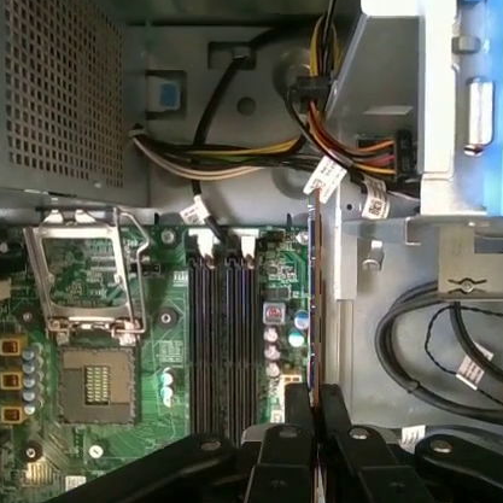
**Question:** Before I do anything, I need to know how wide the processor socket located at column 88, row 379 is.
**Answer:** 4.0 cm

**Question:** Depth reading at the processor socket located at column 88, row 379?
**Answer:** 25.6 cm

